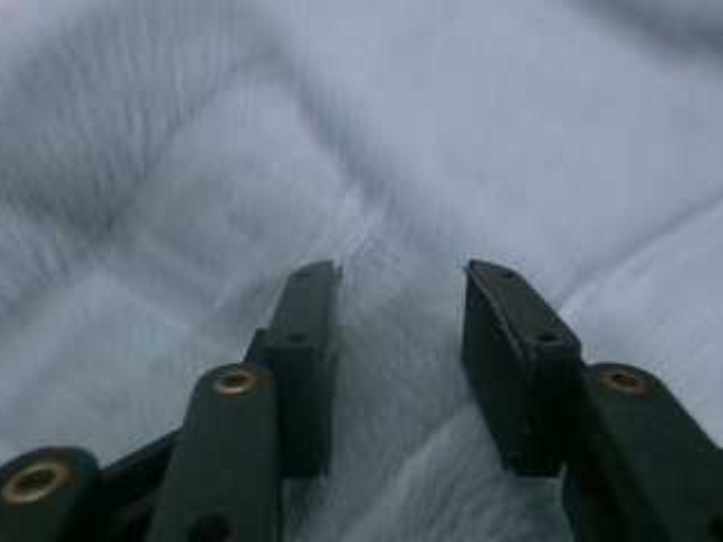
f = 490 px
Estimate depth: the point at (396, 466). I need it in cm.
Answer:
9.8 centimeters
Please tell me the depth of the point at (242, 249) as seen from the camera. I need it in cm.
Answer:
13.7 centimeters
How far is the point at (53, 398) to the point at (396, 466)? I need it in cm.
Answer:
6.9 centimeters
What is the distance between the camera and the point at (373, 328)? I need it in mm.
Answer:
127 millimeters
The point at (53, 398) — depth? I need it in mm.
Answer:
93 millimeters
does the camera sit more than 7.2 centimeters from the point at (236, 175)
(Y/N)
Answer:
Y
